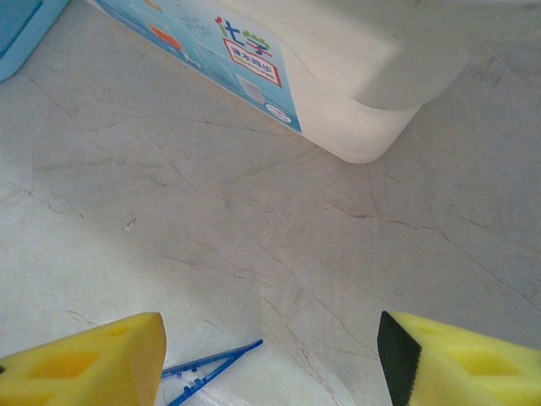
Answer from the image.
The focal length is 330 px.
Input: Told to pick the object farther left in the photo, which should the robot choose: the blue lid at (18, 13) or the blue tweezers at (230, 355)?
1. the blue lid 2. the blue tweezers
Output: 1
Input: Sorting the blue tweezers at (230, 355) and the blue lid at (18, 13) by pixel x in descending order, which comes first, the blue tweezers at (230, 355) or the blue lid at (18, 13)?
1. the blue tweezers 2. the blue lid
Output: 1
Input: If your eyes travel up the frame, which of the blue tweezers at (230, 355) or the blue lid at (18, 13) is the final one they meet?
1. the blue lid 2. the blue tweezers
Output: 1
